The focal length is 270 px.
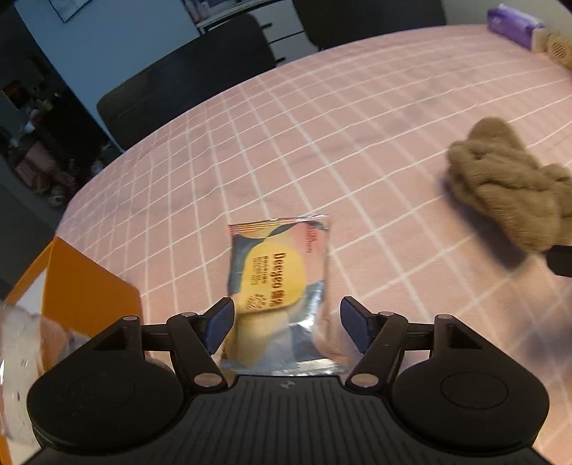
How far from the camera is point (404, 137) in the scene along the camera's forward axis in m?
0.25

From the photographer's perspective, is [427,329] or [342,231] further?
[342,231]

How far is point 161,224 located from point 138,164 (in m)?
0.20

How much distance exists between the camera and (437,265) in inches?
6.75

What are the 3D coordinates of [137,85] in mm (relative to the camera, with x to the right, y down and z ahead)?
(-322, -325, 436)

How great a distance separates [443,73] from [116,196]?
1.831ft

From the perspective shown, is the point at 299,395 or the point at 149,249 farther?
the point at 149,249

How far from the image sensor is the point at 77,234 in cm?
37.5

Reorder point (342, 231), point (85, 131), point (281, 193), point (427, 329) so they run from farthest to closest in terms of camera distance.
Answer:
point (85, 131) → point (281, 193) → point (342, 231) → point (427, 329)

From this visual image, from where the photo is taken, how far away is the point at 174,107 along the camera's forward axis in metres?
0.48

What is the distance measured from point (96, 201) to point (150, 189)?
0.565 feet

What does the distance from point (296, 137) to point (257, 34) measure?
1.115ft

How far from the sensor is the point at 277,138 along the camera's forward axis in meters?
0.31

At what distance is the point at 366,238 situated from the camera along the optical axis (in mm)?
202

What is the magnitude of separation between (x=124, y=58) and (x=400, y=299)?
1872 millimetres

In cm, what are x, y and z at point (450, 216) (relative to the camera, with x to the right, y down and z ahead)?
(13.0, -1.7, 18.7)

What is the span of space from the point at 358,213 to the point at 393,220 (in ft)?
0.10

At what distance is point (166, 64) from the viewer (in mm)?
431

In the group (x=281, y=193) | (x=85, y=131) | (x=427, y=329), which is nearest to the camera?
(x=427, y=329)

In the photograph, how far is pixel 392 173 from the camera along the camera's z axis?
0.744 feet

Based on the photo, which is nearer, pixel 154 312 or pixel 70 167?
pixel 154 312

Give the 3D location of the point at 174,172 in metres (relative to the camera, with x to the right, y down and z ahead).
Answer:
(-0.160, -0.092, 0.345)

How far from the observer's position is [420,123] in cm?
25.2
